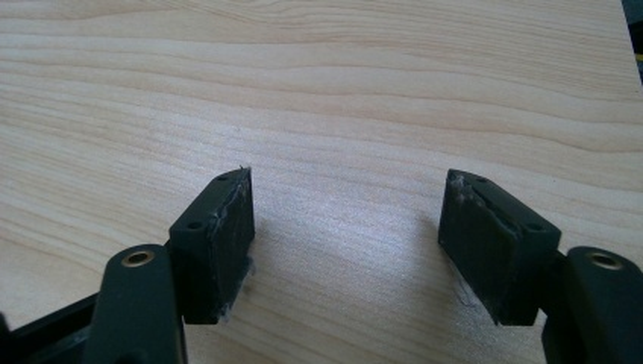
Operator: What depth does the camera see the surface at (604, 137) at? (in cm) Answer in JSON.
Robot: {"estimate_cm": 12.6}
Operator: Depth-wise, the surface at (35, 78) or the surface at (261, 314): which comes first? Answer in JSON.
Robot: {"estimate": "surface at (261, 314)"}
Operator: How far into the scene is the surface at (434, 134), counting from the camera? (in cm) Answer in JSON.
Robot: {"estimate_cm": 12.7}
